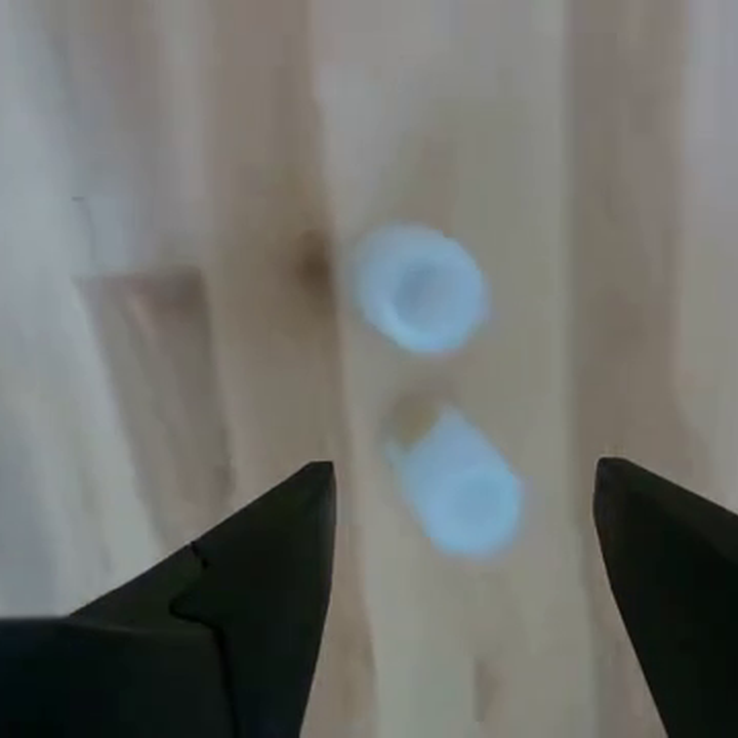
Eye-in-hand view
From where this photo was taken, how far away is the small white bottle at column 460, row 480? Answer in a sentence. The distance between the lens and the small white bottle at column 460, row 480 is 20.0 centimetres.
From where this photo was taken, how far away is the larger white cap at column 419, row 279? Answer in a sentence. The distance between the lens and the larger white cap at column 419, row 279 is 17.8 centimetres.
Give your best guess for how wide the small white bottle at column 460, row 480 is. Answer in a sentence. The estimated width of the small white bottle at column 460, row 480 is 3.2 centimetres.
